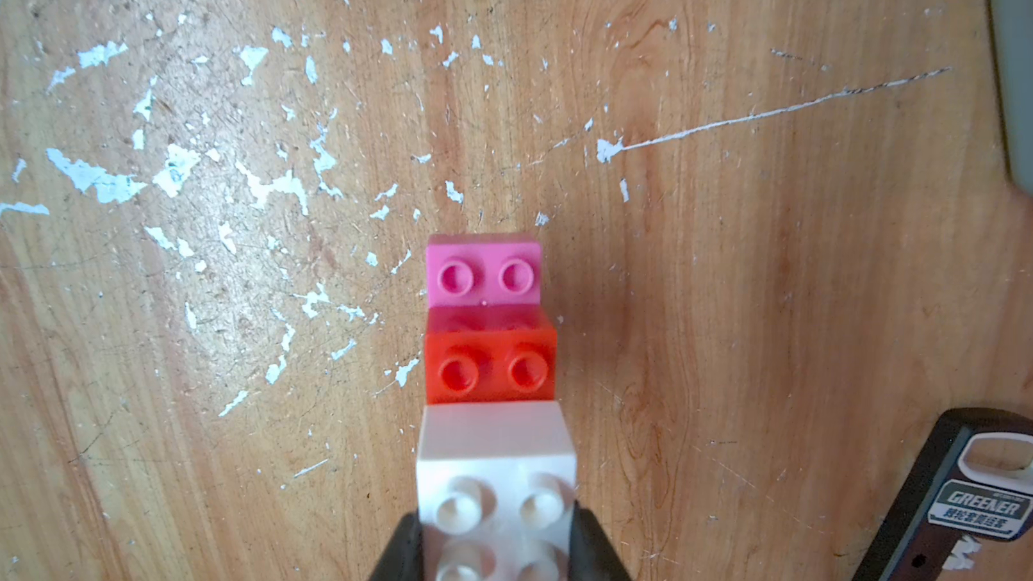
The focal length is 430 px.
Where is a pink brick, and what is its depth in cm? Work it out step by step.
Pixel: (484, 274)
Edges: (427, 270), (541, 268)
Span in pixels = √((541 − 427)² + (270 − 268)²) = 114 px
Actual span ≈ 3.1 cm
Depth = focal length × actual span / span in pixels = 430 × 3.1 / 114 = 11.7 cm
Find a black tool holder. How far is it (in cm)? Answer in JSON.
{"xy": [961, 514], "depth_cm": 26.7}
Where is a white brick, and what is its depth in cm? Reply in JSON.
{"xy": [495, 480], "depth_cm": 8.5}
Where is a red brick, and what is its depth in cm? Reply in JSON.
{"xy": [490, 364], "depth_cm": 10.2}
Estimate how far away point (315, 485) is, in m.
0.236
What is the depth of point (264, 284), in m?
0.207
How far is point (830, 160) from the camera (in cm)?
21.9
